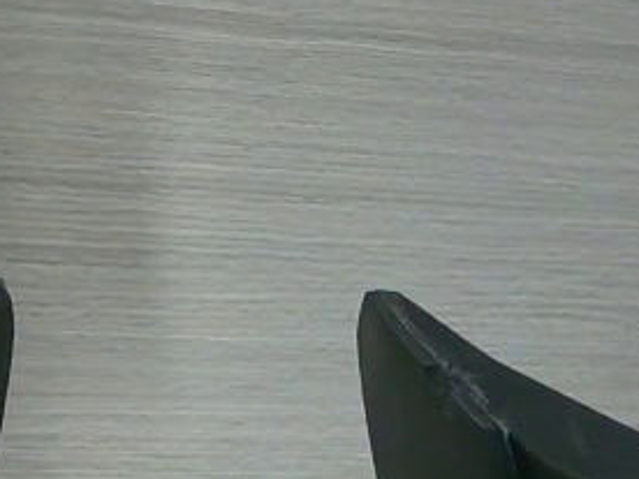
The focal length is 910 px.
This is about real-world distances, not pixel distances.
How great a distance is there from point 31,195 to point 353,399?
0.492ft

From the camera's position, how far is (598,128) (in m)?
0.392

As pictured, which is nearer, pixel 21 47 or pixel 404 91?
pixel 21 47

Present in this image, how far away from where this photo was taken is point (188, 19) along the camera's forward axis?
34.6 centimetres

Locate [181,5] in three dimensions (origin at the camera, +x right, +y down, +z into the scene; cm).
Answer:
(-5.3, -9.1, 34.5)

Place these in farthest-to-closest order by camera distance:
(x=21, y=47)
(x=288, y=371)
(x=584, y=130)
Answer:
(x=584, y=130)
(x=288, y=371)
(x=21, y=47)

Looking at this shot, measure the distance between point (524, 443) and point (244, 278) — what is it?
27.3cm

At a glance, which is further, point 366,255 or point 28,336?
point 366,255

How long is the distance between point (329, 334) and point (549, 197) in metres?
0.108

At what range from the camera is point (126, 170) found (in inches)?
13.50

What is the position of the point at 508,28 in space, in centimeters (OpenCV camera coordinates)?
(7.6, -8.7, 38.0)

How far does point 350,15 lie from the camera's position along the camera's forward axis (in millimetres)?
363

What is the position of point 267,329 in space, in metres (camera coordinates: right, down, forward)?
(-0.021, 0.035, 0.360)

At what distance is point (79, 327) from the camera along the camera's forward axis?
1.121 ft

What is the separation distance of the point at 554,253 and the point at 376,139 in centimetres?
8.9

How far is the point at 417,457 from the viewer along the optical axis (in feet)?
0.386

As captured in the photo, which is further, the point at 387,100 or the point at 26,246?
the point at 387,100

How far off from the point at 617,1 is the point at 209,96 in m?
0.177

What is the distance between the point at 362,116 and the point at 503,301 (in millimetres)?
96

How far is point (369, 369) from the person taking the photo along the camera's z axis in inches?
5.77

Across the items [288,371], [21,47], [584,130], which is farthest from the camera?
[584,130]

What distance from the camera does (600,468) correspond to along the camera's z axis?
0.267 ft

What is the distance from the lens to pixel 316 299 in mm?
365
